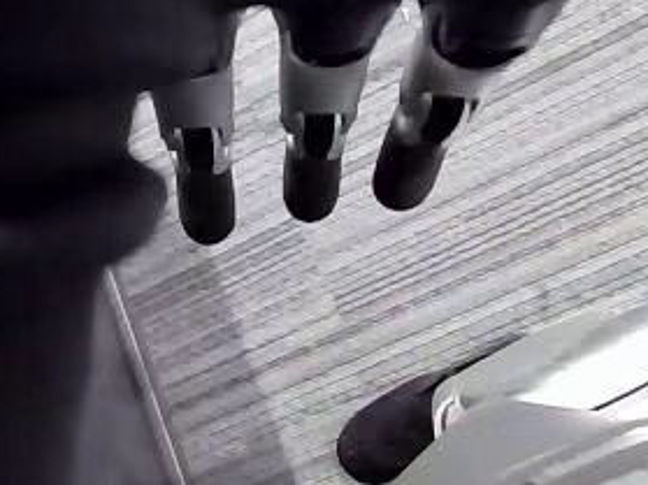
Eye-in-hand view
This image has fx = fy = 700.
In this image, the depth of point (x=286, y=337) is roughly 69.6 cm.
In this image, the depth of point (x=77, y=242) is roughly 6.3 cm.
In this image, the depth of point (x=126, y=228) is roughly 6.9 cm.
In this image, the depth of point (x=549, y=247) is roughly 68.3 cm.
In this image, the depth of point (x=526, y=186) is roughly 69.6 cm.
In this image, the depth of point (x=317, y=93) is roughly 15.2 cm.
